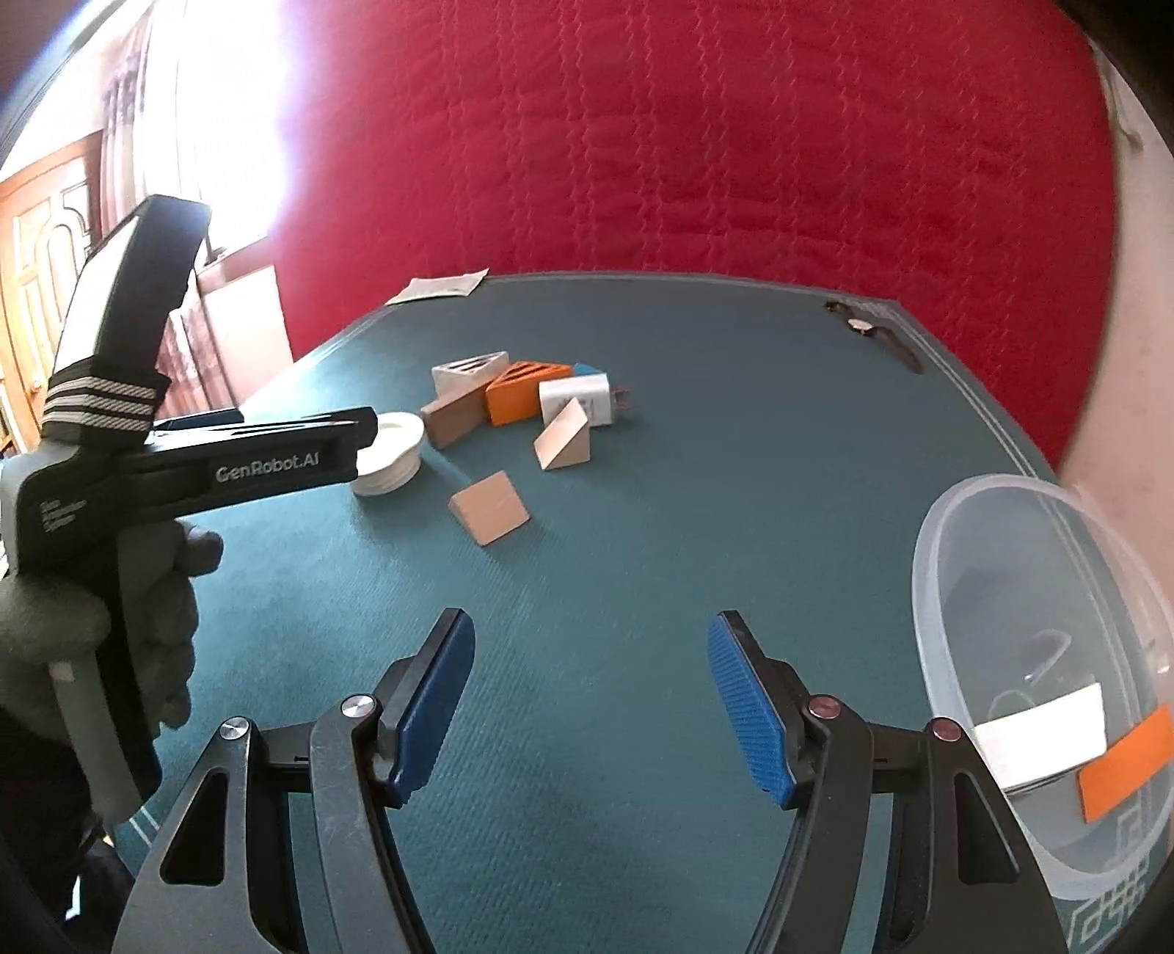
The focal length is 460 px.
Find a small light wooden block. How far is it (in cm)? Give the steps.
Location: (486, 508)
Opposite edges: (462, 524), (516, 493)
Apparent span = sqrt((516 - 462)**2 + (524 - 493)**2) = 62 px
Real span ~ 3.1 cm
Depth = focal length * real span / apparent span = 460 * 3.1 / 62 = 23.0 cm
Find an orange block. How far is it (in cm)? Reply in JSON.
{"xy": [511, 395], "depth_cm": 28.8}
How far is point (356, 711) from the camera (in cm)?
7.0
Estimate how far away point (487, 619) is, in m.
0.182
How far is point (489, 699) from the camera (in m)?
0.153
